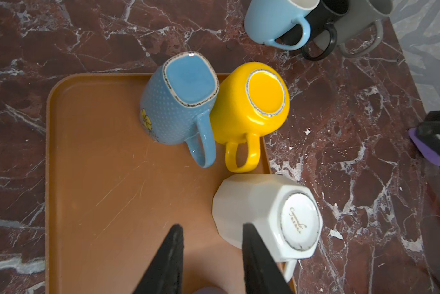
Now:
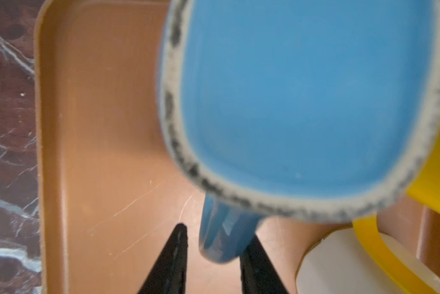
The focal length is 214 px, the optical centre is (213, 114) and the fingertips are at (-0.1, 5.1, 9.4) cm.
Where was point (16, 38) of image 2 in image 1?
[24, 108]
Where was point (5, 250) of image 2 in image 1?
[0, 263]
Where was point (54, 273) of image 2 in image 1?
[53, 264]
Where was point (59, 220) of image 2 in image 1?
[55, 219]
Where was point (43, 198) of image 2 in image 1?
[48, 201]
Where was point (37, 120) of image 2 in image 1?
[46, 150]
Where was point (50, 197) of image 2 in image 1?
[51, 201]
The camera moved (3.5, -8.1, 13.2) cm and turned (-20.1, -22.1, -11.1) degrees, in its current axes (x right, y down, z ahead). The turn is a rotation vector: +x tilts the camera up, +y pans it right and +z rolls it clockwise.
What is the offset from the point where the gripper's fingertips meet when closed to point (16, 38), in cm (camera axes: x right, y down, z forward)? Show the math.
In image 1: (24, 108)
Lens distortion: small
Without the rotation = (24, 108) rotated by (20.1, 22.1, 11.1) degrees = (139, 13)
Disparity in x = 139 - 16 = 123 px
Pixels from centre = 139 - 213 = -74 px
Depth = (focal length × move right - pixels from centre × move ahead) / disparity = (214 × 3.5 - (-74) × 13.2) / 123 = (749 - (-976.8)) / 123 = 1725.8 / 123 = 14.0 cm
Right of the camera ≈ -12.9 cm
Down from the camera ≈ -4.7 cm
From the fingertips = (right, down, depth) - fingertips = (-12.9, -4.7, 14.0) - (-0.1, 5.1, 9.4) = (-12.8, -9.8, 4.6) cm
Is that point where the fingertips would close? no
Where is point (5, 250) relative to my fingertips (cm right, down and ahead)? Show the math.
In image 1: (0, 263)
Lens distortion: small
Without the rotation = (0, 263) rotated by (20.1, 22.1, 11.1) degrees = (127, 128)
Disparity in x = 127 - 5 = 122 px
Pixels from centre = 127 - 213 = -86 px
Depth = (focal length × move right - pixels from centre × move ahead) / disparity = (214 × 3.5 - (-86) × 13.2) / 122 = (749 - (-1135.2)) / 122 = 1884.2 / 122 = 15.4 cm
Right of the camera ≈ -15.0 cm
Down from the camera ≈ 9.2 cm
From the fingertips = (right, down, depth) - fingertips = (-15.0, 9.2, 15.4) - (-0.1, 5.1, 9.4) = (-14.9, 4.1, 6.0) cm
Is that point where the fingertips would close? no
